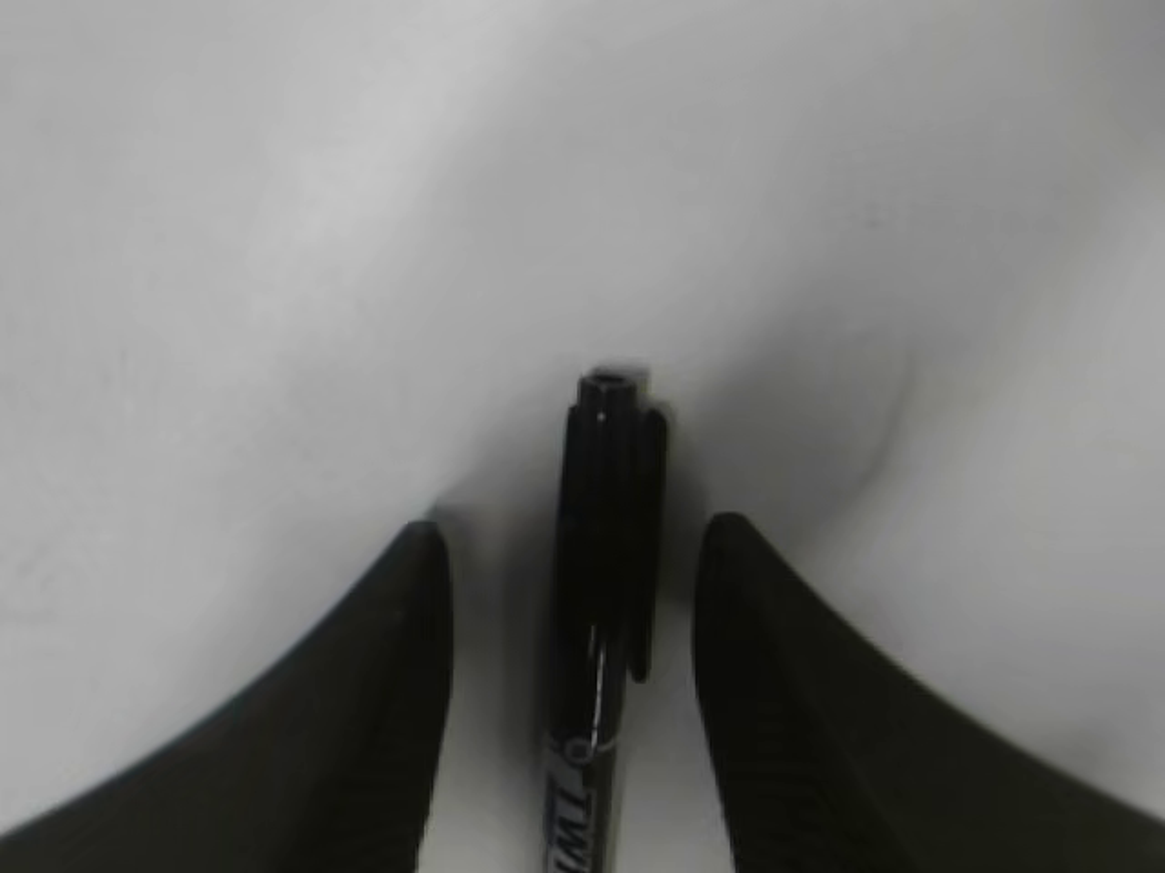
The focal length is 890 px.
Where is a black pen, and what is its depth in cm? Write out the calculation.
Pixel: (616, 437)
Endpoints: (553, 619), (651, 627)
Span in pixels = √((651 − 553)² + (627 − 619)²) = 98 px
Real span ≈ 1.3 cm
Depth = focal length × real span ÷ span in pixels = 890 × 1.3 ÷ 98 = 11.8 cm
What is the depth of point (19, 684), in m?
0.13
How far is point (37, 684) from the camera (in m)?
0.13
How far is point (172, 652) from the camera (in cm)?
12.7
